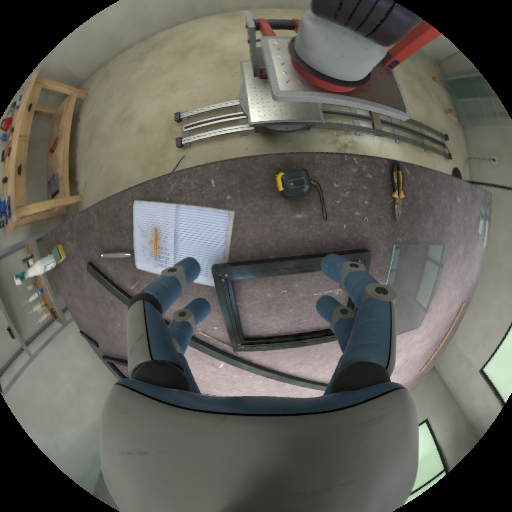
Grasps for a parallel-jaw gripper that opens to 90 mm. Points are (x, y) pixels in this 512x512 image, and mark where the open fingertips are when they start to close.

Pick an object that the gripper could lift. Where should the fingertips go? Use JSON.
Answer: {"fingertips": [[386, 186], [405, 189]]}

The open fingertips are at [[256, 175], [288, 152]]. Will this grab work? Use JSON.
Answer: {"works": false, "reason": "misses"}

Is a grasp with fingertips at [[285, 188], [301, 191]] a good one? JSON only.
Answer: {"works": false, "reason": "too_narrow"}

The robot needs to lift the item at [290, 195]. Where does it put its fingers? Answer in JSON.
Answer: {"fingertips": [[273, 189], [312, 180]]}

